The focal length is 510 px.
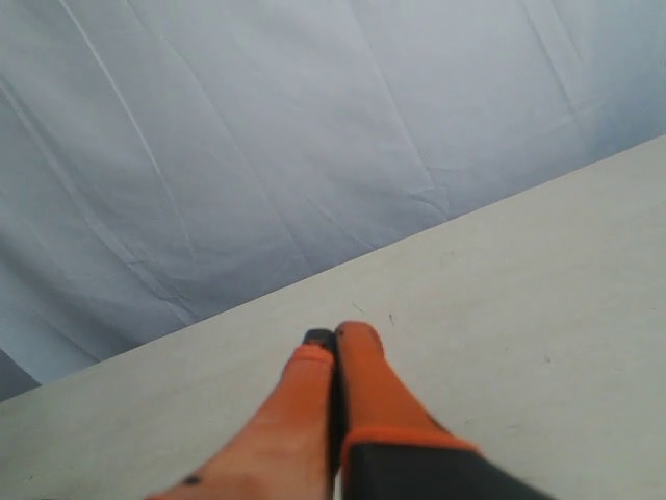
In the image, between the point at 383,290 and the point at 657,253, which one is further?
the point at 383,290

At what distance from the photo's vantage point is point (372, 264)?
65.4 cm

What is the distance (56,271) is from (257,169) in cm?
39.6

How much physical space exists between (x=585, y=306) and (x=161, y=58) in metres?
0.584

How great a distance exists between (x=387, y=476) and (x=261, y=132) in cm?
69.4

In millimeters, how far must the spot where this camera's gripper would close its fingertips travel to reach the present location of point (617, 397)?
288

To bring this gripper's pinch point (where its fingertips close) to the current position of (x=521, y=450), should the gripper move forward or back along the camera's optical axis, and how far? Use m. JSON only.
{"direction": "forward", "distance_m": 0.209}

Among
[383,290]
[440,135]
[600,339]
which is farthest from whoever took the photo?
[440,135]

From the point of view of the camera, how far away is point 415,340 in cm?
47.7

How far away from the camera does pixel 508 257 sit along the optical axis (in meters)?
0.526

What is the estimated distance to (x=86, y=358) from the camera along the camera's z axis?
948 millimetres

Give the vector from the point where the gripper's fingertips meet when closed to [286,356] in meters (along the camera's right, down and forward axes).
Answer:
(-0.051, 0.105, 0.440)

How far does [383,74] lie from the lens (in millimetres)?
678

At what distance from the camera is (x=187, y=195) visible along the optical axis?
78.2 centimetres

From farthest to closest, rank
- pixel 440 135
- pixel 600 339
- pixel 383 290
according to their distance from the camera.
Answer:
pixel 440 135 > pixel 383 290 > pixel 600 339

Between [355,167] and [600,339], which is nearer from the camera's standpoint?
[600,339]

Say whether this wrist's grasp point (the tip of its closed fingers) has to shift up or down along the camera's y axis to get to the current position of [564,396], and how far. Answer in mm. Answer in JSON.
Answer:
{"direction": "down", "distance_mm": 79}

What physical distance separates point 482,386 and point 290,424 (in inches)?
13.70

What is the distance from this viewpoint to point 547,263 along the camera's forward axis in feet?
1.604

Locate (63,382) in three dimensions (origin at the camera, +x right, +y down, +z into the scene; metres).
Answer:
(-0.403, 0.231, 0.779)

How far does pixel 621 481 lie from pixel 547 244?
26.9 centimetres

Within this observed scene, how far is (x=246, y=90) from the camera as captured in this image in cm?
70.0

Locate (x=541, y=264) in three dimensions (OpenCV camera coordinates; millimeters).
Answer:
(200, 33, 492)

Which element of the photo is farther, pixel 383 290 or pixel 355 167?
pixel 355 167

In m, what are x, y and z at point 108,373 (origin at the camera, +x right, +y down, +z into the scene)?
(-0.316, 0.205, 0.734)

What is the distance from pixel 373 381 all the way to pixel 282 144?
2.187 ft

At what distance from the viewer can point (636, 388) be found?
1.087 feet
